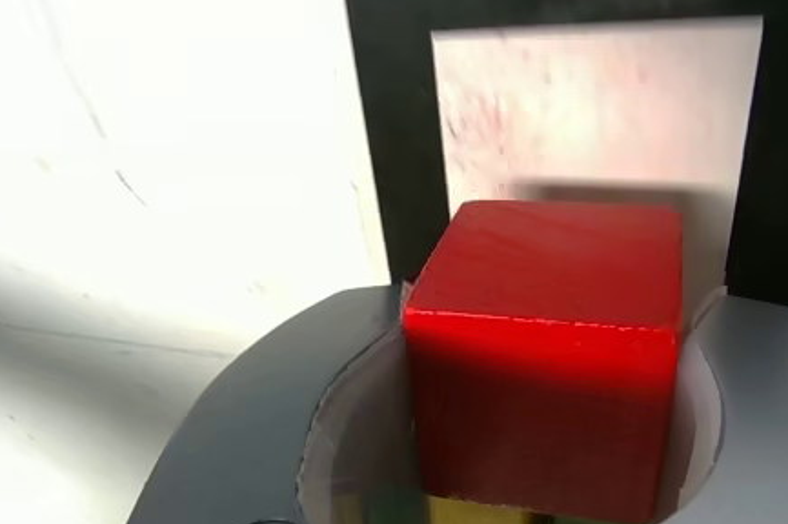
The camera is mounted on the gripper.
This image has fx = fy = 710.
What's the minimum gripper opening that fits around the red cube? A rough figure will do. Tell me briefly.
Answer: The red cube has a width of 4 centimeters.
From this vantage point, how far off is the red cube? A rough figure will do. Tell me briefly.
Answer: The z-distance from the camera to the red cube is 10 centimeters.
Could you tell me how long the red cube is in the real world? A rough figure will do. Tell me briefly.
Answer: From one end to the other, the red cube is roughly 6 centimeters.
